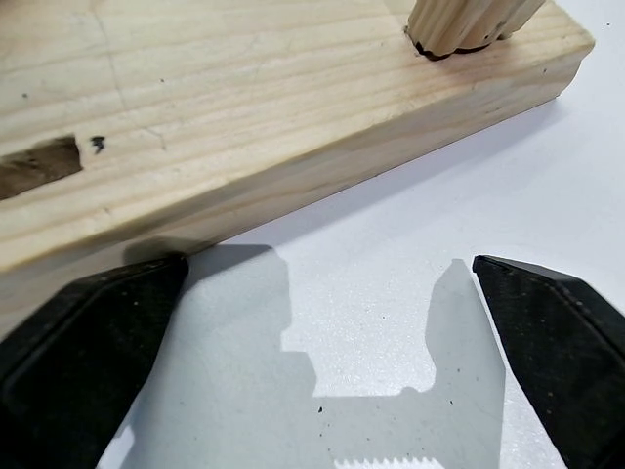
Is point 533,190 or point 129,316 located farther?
point 533,190

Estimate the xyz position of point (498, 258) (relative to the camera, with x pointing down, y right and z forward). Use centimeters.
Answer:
(0.2, 5.7, 9.5)

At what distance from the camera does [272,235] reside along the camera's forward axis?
110mm

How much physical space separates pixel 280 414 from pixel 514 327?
0.071m

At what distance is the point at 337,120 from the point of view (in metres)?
0.091

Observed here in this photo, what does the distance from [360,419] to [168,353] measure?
0.206ft

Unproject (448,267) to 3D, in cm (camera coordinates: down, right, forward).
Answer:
(0.6, 4.8, 11.2)

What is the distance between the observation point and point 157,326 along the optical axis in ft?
0.256

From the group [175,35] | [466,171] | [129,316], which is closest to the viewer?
[129,316]

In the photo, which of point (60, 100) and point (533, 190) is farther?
point (533, 190)

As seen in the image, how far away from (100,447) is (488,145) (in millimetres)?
168

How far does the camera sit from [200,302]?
99 millimetres

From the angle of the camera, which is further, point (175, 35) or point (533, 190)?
point (533, 190)

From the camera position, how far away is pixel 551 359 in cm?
6.7

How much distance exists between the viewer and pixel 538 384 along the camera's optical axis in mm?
71

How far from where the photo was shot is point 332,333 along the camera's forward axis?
0.326ft

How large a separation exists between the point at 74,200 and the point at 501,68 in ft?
0.468

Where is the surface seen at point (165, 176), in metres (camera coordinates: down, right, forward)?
(-0.020, -0.041, 0.078)

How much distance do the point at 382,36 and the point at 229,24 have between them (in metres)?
0.054

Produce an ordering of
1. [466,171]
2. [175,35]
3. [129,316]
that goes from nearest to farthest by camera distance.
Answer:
1. [129,316]
2. [175,35]
3. [466,171]

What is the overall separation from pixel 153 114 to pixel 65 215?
1.40 inches

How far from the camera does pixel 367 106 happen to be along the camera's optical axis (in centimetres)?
9.5

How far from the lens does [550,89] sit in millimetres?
134
